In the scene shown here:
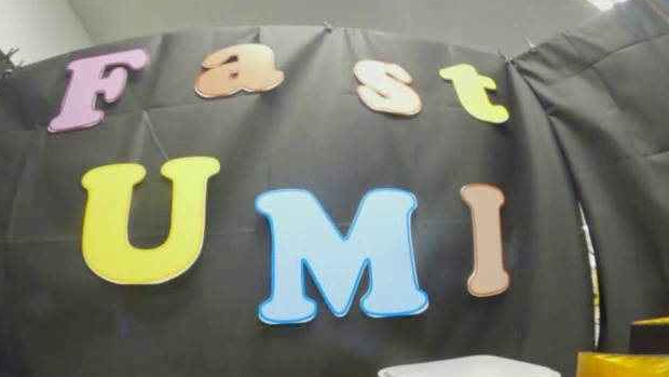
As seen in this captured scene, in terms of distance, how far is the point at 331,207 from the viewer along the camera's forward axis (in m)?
0.89

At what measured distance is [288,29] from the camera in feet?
3.94

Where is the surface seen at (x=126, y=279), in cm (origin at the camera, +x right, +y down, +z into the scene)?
(-49.0, 22.4, 68.0)

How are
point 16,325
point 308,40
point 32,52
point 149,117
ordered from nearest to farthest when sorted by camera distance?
point 16,325 < point 149,117 < point 308,40 < point 32,52

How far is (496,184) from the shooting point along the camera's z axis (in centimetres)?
108.5

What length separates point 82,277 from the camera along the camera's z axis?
0.65 meters

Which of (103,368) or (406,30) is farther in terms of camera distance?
(406,30)

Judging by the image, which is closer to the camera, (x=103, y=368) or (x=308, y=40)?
(x=103, y=368)

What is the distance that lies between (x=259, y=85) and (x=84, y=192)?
2.042 feet

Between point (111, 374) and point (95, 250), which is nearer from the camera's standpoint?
point (111, 374)

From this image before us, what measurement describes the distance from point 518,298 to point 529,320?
0.10m

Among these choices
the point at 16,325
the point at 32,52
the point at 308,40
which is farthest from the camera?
the point at 32,52

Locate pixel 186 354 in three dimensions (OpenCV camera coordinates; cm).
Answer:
(-33.3, 42.0, 64.1)

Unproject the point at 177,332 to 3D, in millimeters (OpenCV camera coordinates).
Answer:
(-356, 362, 659)

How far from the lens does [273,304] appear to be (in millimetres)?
737

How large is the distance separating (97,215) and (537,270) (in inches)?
52.66

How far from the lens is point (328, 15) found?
6.968ft

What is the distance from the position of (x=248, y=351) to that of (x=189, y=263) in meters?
0.28

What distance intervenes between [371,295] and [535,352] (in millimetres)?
651

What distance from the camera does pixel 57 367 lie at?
1.747 ft

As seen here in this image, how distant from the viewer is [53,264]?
2.114 ft

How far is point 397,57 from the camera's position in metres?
1.24

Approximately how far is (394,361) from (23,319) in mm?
996
